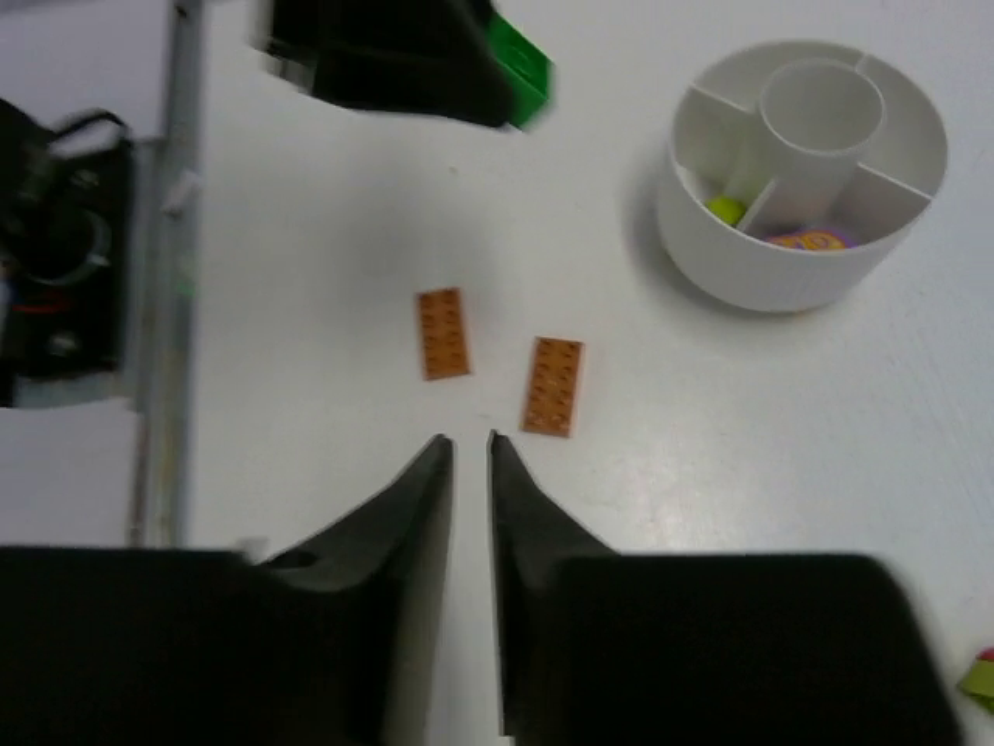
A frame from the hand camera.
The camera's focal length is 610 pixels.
Which would the camera see as farther away: the white divided dish or the green cube at (522,61)? Answer: the white divided dish
Looking at the white divided dish, how wide is it? Answer: 0.145 metres
